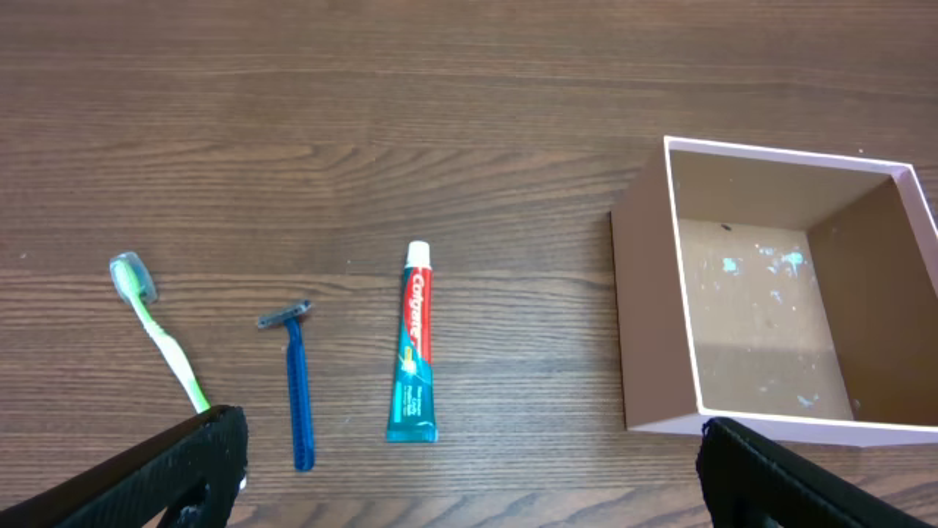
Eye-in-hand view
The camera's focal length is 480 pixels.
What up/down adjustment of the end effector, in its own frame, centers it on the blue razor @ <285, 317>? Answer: It's 11.5 centimetres down in the gripper's frame.
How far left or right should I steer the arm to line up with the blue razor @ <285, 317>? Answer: 13.6 centimetres left.
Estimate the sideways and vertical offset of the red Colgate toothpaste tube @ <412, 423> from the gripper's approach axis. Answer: It's 3.9 centimetres left and 16.7 centimetres down.
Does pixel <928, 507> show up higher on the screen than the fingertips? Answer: No.
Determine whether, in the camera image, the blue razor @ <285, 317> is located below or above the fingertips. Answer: In the camera image, the blue razor @ <285, 317> is above the fingertips.
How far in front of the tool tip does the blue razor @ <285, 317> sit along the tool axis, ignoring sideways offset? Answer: Approximately 22.4 centimetres.
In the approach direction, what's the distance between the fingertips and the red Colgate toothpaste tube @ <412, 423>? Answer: Around 17.3 centimetres forward.
